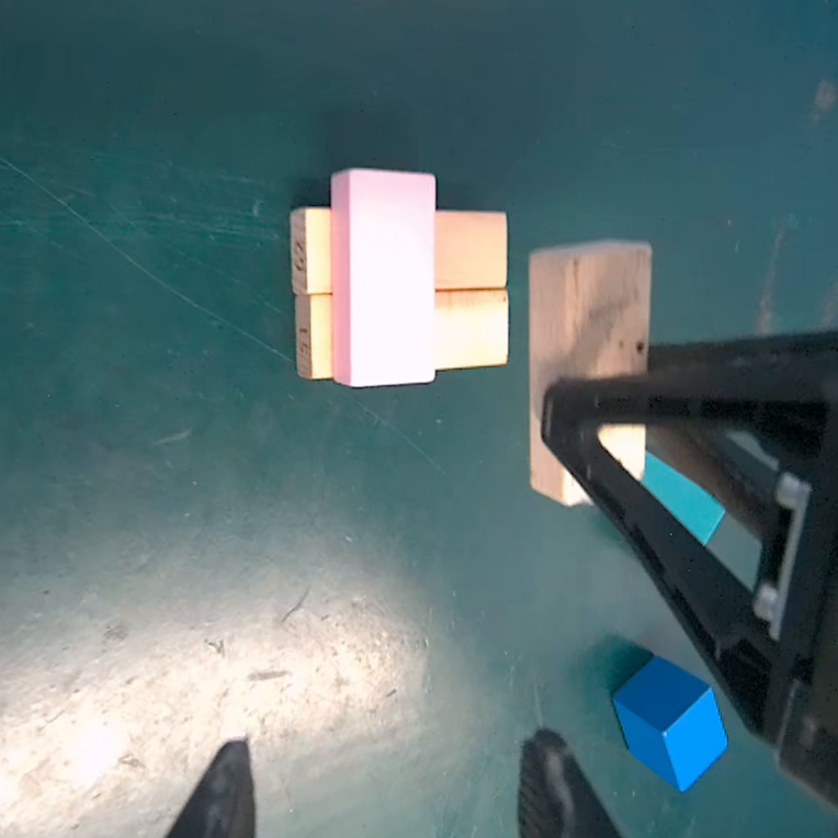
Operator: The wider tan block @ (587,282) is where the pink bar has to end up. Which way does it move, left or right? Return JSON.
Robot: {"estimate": "right"}
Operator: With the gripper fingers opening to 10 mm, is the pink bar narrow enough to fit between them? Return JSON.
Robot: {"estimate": false}
